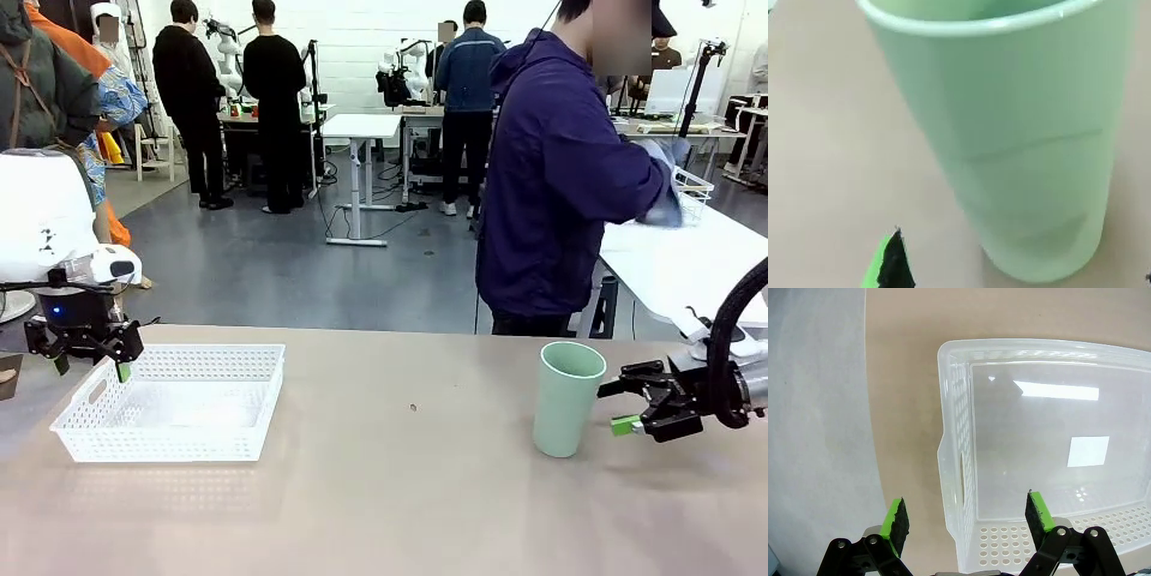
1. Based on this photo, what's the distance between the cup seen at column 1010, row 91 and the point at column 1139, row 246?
151mm.
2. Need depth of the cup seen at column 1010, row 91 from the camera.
113mm.
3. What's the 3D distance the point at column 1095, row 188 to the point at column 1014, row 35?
88mm.
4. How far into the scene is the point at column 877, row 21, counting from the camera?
112mm.
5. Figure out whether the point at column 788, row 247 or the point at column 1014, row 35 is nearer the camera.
The point at column 1014, row 35.
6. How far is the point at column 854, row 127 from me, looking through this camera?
333mm.
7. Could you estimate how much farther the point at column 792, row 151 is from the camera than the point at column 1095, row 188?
164mm.
